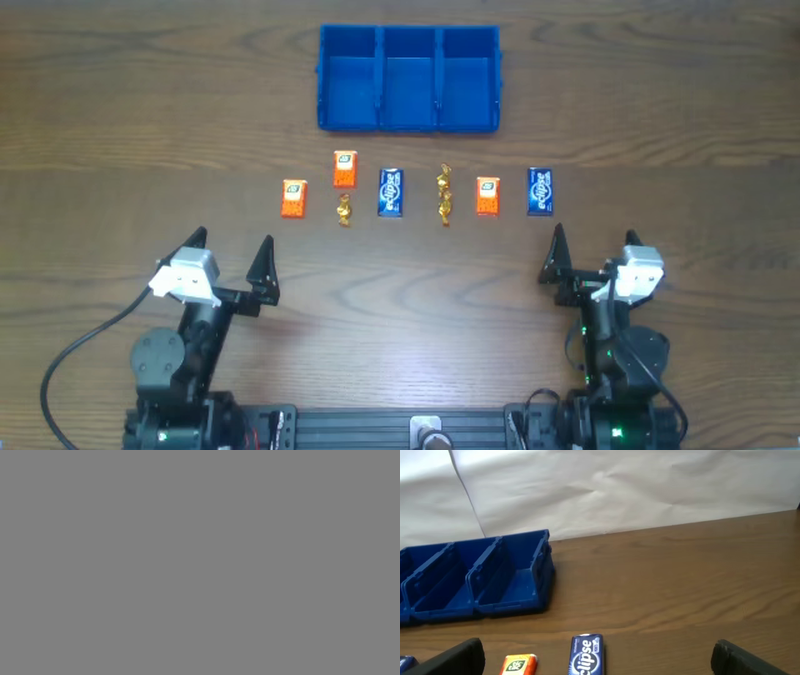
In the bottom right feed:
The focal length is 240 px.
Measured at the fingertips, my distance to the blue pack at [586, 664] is 0.185m.
